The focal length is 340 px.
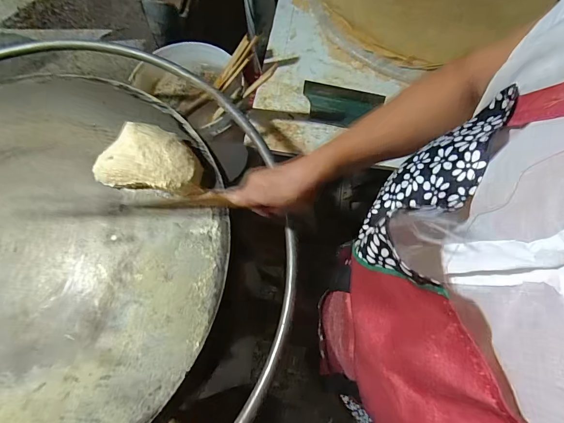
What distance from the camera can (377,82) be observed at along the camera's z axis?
2.752 feet

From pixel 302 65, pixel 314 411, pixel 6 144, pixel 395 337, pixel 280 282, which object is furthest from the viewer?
pixel 280 282

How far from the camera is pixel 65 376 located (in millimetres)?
432

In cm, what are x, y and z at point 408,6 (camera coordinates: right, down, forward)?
(33.1, -53.7, 89.1)

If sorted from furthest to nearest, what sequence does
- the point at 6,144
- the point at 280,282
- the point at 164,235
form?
1. the point at 280,282
2. the point at 6,144
3. the point at 164,235

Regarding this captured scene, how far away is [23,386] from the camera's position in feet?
1.405

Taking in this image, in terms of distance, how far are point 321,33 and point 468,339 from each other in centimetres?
90.1

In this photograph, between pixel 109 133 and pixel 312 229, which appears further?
pixel 312 229

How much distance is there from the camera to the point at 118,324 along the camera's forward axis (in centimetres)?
45.7

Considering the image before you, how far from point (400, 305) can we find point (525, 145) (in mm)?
114

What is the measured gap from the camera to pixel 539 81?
0.661 feet

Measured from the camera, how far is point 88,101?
1.927ft

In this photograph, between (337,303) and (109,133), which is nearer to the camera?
(337,303)

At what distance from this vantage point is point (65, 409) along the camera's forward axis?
420 millimetres

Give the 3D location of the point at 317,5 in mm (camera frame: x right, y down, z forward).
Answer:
(93, -542, 894)

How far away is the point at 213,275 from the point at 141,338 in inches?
4.81

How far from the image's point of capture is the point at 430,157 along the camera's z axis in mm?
244

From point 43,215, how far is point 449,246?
54.7 centimetres

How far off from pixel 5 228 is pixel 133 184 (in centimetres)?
19.4

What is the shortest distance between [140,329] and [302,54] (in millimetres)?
750

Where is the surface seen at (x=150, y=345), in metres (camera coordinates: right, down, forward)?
(-0.172, 0.176, 0.447)

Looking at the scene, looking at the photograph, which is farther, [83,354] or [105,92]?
[105,92]

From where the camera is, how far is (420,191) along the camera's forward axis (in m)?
0.235
